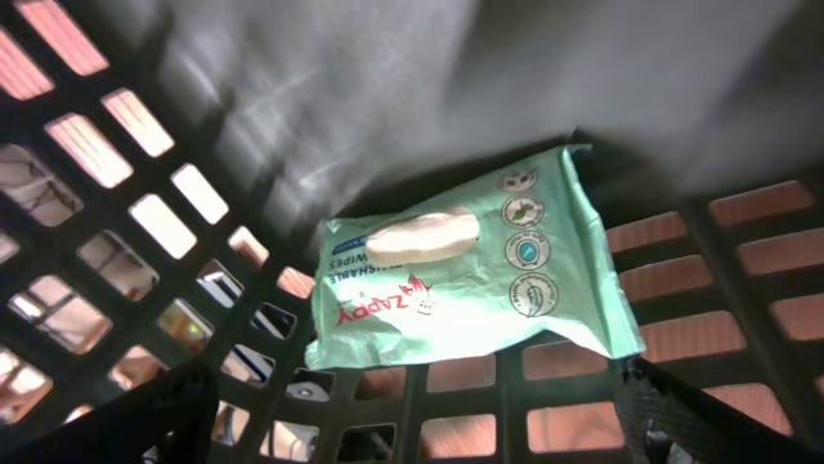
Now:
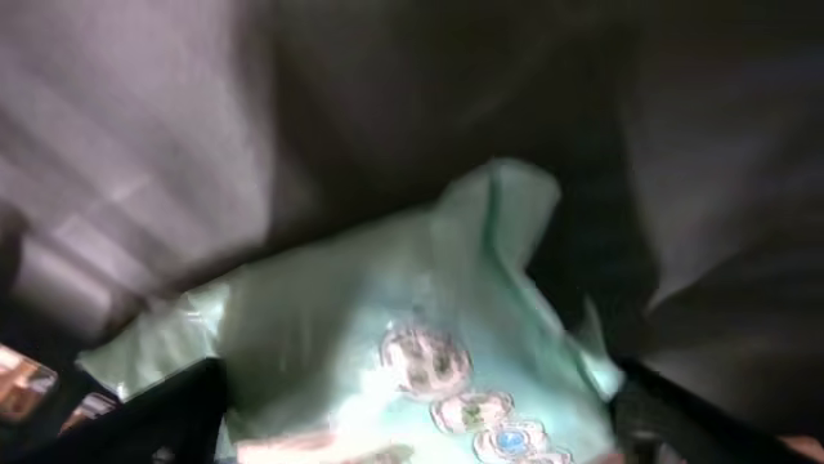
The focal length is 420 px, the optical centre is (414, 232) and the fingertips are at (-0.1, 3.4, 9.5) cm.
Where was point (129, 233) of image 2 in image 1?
[293, 110]
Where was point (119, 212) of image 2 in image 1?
[294, 92]
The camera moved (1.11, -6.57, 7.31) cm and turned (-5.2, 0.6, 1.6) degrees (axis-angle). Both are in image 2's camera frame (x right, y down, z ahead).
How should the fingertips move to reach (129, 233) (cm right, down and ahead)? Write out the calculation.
Match in image 1: (293, 110)
Lens distortion: small
With the camera's turn undone = (293, 110) rotated by (5.2, -0.6, -1.6) degrees = (280, 71)
Shift in y = 71 − 233 = -162 px
Pixels from centre = 71 − 232 = -161 px
Depth = (focal length × move down − pixels from centre × move ahead) / shift = (420 × (-6.57) − (-161) × 7.31) / (-162) = (-2759.4 − (-1176.91)) / (-162) = -1582.49 / (-162) = 9.8 cm
Right of the camera = (x − centre x) × depth / focal length = (129 − 414) × 9.8 / 420 = -6.7 cm
Down from the camera = (y − centre y) × depth / focal length = (233 − 232) × 9.8 / 420 = 0.0 cm
From the fingertips = (right, down, depth) − fingertips = (-6.7, 0.0, 9.8) − (-0.1, 3.4, 9.5) = (-6.6, -3.4, 0.3) cm
Would the fingertips close on that exact spot? no
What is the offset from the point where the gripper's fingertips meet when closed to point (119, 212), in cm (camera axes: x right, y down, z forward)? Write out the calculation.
Match in image 1: (294, 92)
Lens distortion: small
With the camera's turn undone = (294, 92) rotated by (5.2, -0.6, -1.6) degrees = (280, 51)
Shift in x = 280 − 119 = 161 px
Pixels from centre = 280 − 414 = -134 px
Depth = (focal length × move right − pixels from centre × move ahead) / shift = (420 × 1.11 − (-134) × 7.31) / 161 = (466.2 − (-979.54)) / 161 = 1445.74 / 161 = 9.0 cm
Right of the camera = (x − centre x) × depth / focal length = (119 − 414) × 9.0 / 420 = -6.3 cm
Down from the camera = (y − centre y) × depth / focal length = (212 − 232) × 9.0 / 420 = -0.4 cm
From the fingertips = (right, down, depth) − fingertips = (-6.3, -0.4, 9.0) − (-0.1, 3.4, 9.5) = (-6.2, -3.8, -0.5) cm
Would the fingertips close on that exact spot? no
